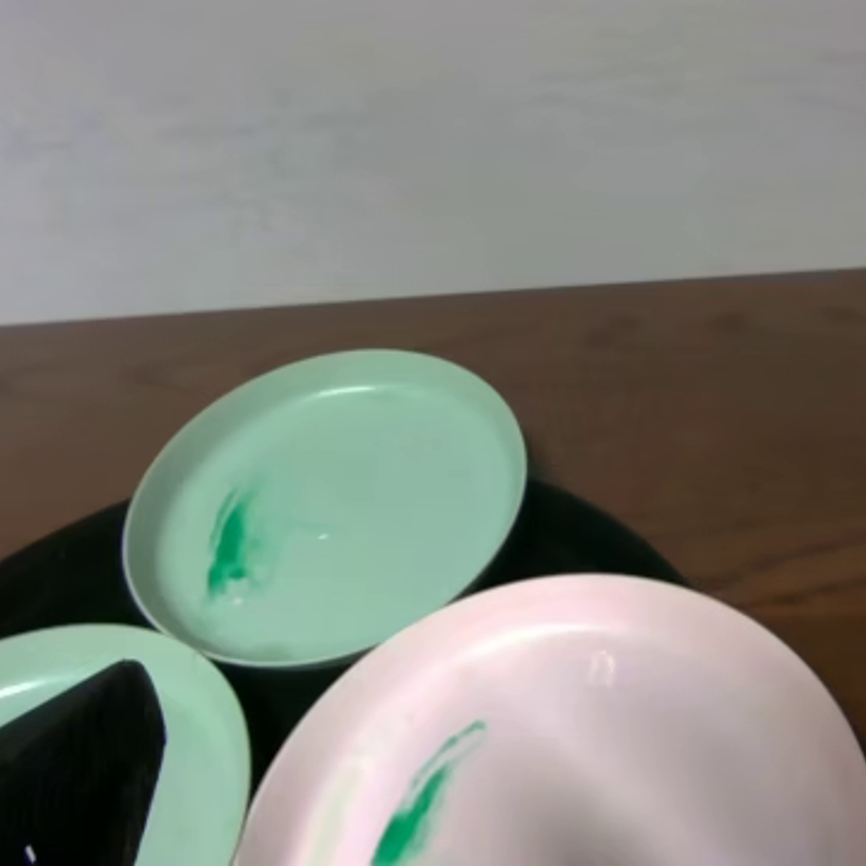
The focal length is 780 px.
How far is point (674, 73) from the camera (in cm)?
51.6
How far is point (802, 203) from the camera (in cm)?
55.9
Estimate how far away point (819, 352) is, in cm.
49.1
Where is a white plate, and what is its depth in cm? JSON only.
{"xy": [585, 722], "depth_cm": 26.2}
